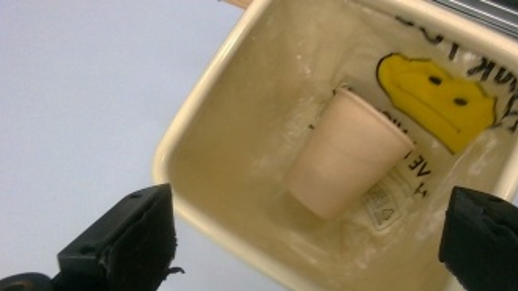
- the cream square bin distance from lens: 0.243 m
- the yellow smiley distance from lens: 0.220 m
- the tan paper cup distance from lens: 0.232 m
